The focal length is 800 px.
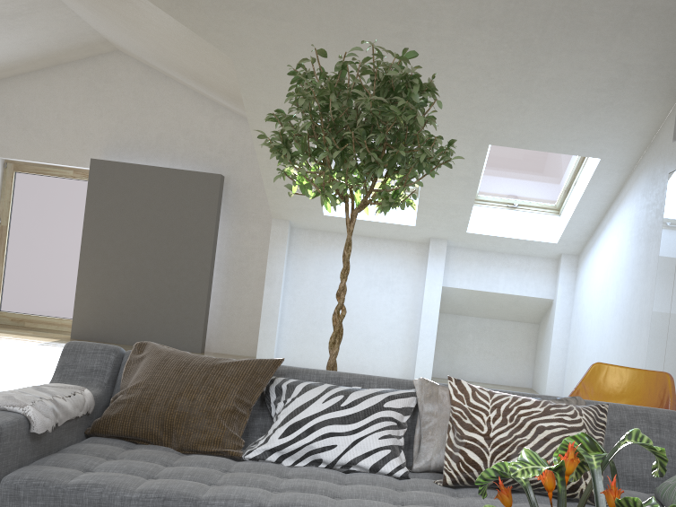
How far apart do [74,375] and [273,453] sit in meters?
0.84

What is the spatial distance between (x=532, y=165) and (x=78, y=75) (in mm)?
6007

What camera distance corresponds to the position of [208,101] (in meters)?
10.6

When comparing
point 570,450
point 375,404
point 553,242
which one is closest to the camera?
point 570,450

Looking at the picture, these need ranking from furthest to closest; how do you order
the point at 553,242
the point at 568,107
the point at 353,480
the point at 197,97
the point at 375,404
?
1. the point at 197,97
2. the point at 553,242
3. the point at 568,107
4. the point at 375,404
5. the point at 353,480

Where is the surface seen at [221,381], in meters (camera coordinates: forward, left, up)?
(2.73, 0.39, -0.43)

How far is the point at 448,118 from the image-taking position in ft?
23.2

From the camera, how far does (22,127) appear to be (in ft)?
35.5

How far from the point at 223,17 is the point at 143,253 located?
15.0ft

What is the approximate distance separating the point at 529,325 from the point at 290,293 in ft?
10.3

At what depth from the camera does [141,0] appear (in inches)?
257

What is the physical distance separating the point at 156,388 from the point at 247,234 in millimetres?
7831

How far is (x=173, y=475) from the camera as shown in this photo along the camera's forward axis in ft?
7.59

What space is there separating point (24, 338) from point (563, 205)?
638cm

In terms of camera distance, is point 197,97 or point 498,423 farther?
point 197,97

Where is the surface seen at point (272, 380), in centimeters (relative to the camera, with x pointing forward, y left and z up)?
(288, 23, -45)

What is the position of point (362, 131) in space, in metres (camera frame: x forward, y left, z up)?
(3.07, -0.10, 0.46)

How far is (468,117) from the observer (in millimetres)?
7017

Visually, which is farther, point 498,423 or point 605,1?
point 605,1

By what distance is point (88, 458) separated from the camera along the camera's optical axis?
240 cm

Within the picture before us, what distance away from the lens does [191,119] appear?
1064 centimetres

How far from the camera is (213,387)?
8.89ft

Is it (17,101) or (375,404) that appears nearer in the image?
(375,404)
